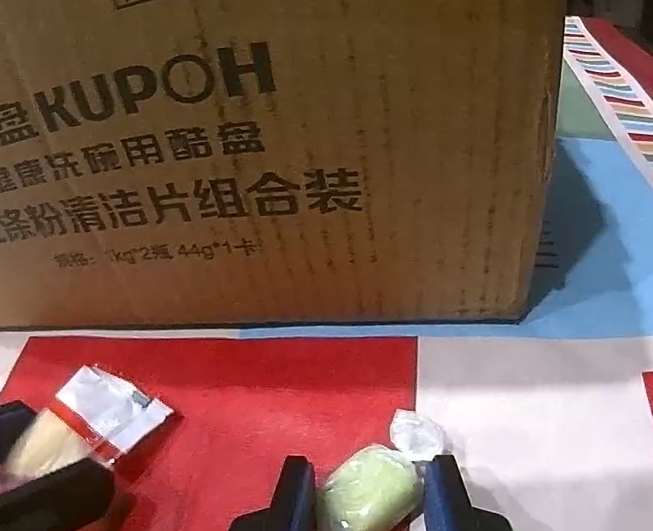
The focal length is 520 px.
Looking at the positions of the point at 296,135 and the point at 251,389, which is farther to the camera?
the point at 251,389

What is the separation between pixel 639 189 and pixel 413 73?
159mm

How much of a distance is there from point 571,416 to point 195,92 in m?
0.130

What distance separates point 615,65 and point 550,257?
24.3 centimetres

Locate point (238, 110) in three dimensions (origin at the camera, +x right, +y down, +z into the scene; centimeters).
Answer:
(-2.0, -3.6, 11.5)

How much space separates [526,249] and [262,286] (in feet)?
0.255

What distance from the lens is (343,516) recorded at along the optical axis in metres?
0.111

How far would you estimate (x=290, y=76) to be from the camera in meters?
0.108

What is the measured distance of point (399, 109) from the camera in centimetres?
11.0

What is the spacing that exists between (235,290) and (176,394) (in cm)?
3.9

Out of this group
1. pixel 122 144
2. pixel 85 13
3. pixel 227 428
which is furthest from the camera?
pixel 227 428

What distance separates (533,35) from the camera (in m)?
0.094

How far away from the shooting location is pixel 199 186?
0.131m

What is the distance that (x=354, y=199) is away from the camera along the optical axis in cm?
12.9

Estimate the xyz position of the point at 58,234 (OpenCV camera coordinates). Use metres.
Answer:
(-0.085, -0.012, 0.149)

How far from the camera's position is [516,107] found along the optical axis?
10.5cm

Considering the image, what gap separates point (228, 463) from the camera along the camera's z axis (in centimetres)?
13.7

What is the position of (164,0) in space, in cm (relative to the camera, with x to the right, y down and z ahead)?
(-3.5, -5.7, 9.7)

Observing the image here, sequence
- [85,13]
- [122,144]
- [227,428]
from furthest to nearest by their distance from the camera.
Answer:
[227,428] > [122,144] > [85,13]

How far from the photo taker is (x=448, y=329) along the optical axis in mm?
160

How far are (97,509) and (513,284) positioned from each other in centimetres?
13.3

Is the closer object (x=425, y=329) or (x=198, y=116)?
(x=198, y=116)

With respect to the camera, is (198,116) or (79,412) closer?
(198,116)
